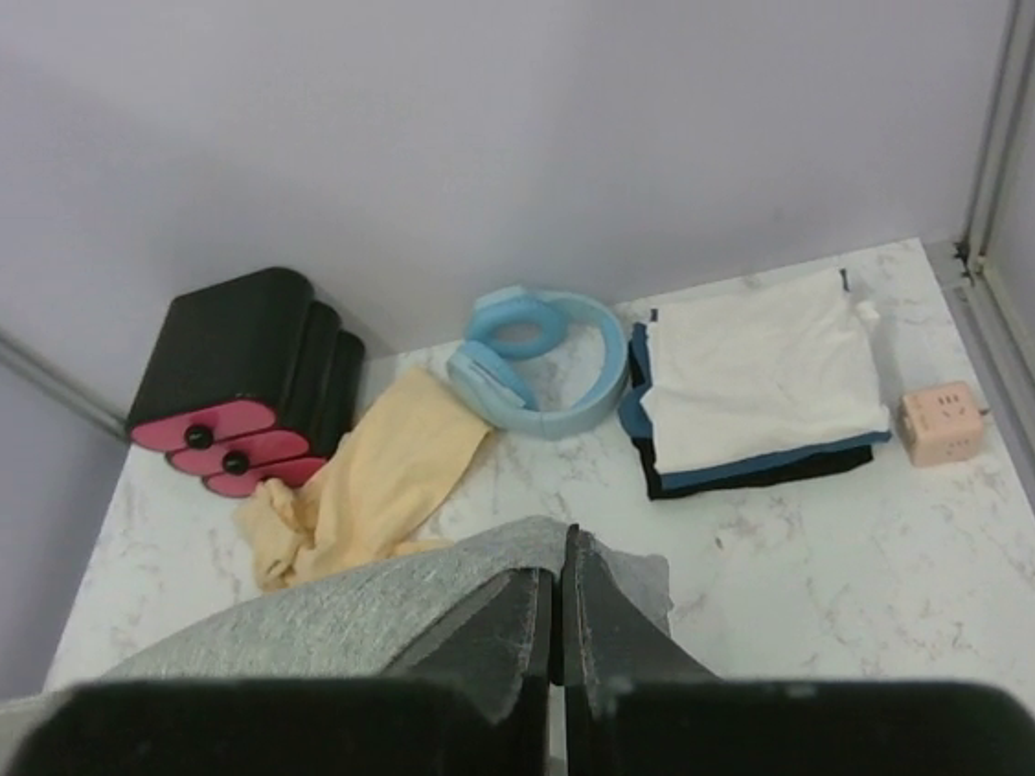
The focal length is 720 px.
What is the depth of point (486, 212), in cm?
78.5
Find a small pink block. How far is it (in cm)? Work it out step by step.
Position in the image: (942, 422)
Opposite edges: (934, 388), (948, 460)
Apparent size = √((948 - 934)² + (460 - 388)²) = 73 px
Physical size ≈ 6.8 cm
Distance from the camera = focal length · physical size / apparent size = 720 · 6.8 / 73 = 67.1 cm
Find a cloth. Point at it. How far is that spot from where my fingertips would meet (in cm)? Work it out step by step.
Where the fingertips would meet: at (559, 544), depth ≈ 14.9 cm
Cloth: at (394, 469), depth ≈ 81.8 cm
Forward = object depth - fingertip depth = 81.8 - 14.9 = 66.9 cm
Right of the fingertips ≈ -19.6 cm
Down from the fingertips ≈ 0.9 cm
Distance = √(forward² + right² + down²) = √(66.9² + (-19.6)² + 0.9²) = 69.7 cm
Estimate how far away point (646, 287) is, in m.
0.887
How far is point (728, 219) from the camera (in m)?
0.801
